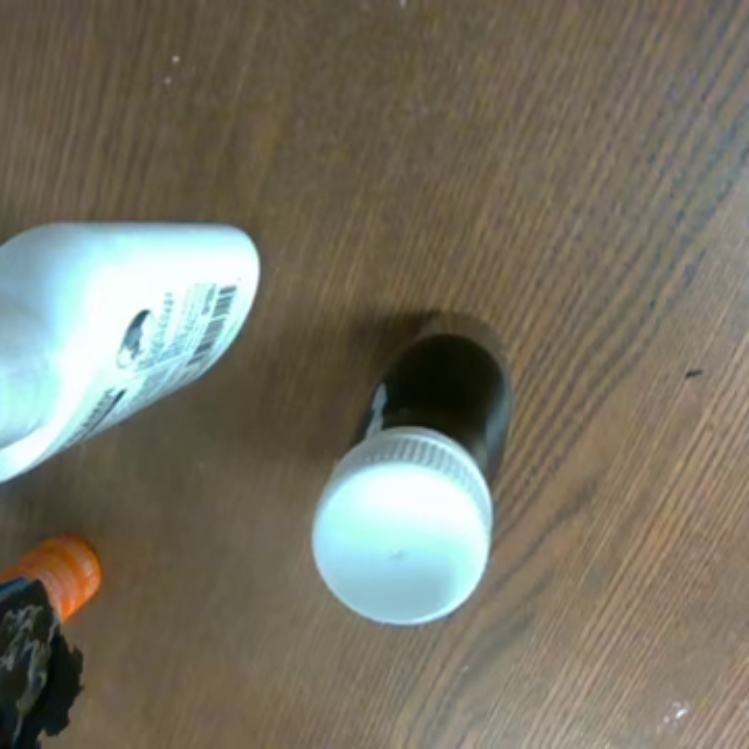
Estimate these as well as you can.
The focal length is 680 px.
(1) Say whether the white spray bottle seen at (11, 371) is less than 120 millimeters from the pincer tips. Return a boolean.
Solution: true
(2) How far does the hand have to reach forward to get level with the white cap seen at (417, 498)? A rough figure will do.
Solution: 2 centimeters ahead.
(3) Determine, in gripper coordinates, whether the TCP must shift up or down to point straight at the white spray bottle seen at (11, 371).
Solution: The gripper should go up.
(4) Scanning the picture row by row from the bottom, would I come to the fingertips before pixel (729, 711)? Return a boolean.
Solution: False.
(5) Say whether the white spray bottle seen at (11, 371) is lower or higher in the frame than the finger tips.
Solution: The white spray bottle seen at (11, 371) is higher in the frame.
